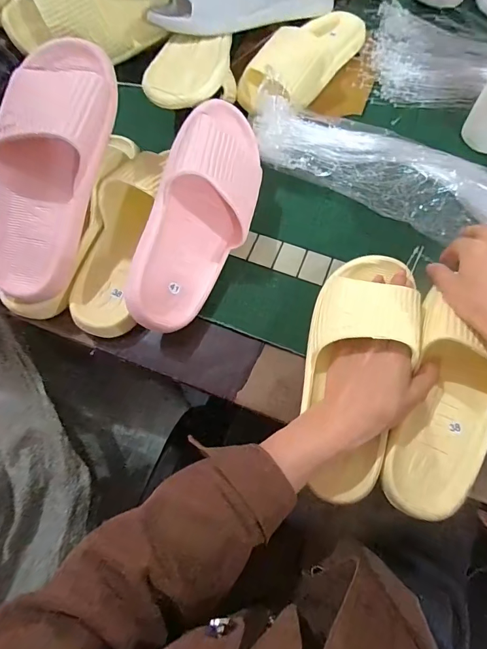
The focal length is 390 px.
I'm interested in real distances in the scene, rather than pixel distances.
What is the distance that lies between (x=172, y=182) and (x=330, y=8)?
1.503ft

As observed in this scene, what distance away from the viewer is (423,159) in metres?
0.46

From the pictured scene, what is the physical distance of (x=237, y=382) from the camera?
0.41 metres

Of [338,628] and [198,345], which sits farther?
[198,345]

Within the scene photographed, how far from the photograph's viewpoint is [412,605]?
36.0 centimetres

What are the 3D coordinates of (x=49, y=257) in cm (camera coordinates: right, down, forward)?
(-19.4, -6.8, 40.5)

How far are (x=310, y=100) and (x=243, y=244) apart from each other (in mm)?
254

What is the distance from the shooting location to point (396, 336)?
345 millimetres

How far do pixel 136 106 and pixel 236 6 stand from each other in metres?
0.22

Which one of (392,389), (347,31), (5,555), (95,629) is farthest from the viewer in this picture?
(347,31)

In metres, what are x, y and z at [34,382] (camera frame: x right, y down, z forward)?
(-0.278, 0.076, 0.550)

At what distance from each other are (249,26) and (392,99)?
0.758 feet

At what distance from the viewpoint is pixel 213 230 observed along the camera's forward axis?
42.2 cm

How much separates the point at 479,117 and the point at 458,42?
159 mm

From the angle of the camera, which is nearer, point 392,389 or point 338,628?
point 338,628

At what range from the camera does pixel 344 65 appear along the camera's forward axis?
55.4cm

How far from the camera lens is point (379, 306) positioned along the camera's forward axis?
36.4cm

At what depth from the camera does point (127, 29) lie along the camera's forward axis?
56.5 centimetres

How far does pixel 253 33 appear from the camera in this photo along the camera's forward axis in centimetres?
57.9

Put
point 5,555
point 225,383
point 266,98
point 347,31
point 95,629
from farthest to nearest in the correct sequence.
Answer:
point 347,31
point 5,555
point 266,98
point 225,383
point 95,629

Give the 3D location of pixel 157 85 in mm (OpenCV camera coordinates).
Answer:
(-95, -267, 434)

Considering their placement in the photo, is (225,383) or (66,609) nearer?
(66,609)

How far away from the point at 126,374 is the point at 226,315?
46.0 cm
